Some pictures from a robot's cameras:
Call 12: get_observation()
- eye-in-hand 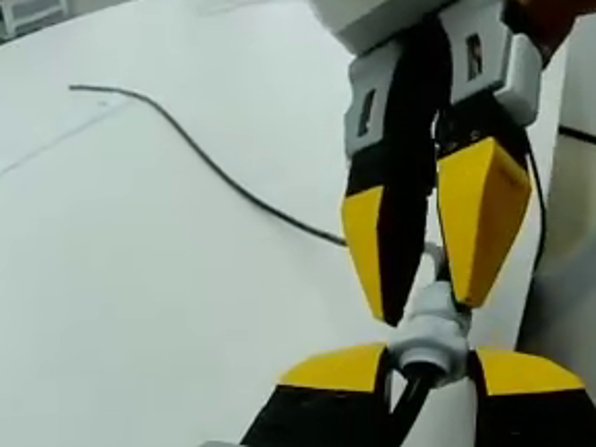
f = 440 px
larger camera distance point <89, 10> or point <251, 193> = Point <89, 10>.
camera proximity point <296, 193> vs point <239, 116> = Point <296, 193>.
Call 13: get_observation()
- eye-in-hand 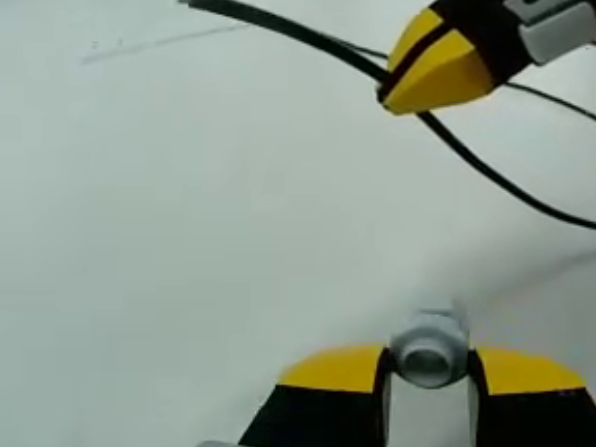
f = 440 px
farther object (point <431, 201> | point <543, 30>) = Point <431, 201>.
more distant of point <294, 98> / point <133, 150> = Point <294, 98>.
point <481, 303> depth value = 10.0 inches.
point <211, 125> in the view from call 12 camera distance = 22.4 inches.
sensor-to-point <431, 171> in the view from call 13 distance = 14.2 inches.
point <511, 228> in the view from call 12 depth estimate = 4.9 inches.
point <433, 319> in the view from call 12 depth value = 4.7 inches.
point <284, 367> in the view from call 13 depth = 8.6 inches.
